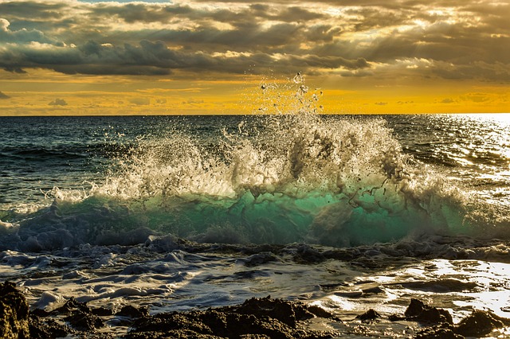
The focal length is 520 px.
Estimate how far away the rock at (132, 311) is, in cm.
597.3
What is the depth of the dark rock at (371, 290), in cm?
688.3
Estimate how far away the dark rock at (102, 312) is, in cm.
602.5
